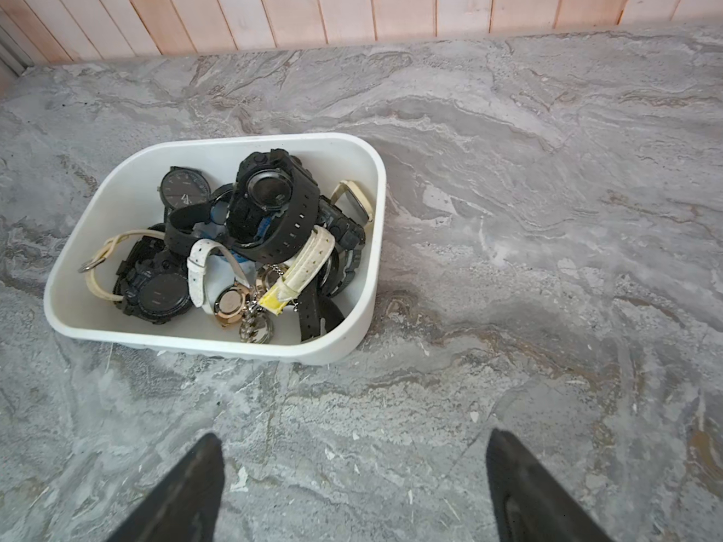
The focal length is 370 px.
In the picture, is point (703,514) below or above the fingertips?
In the picture, point (703,514) is below the fingertips.
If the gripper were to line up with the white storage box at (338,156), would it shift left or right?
Looks like left.
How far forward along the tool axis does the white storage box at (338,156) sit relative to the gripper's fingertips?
Approx. 9.2 inches.
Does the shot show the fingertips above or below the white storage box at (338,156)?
In the shot, the fingertips are below the white storage box at (338,156).
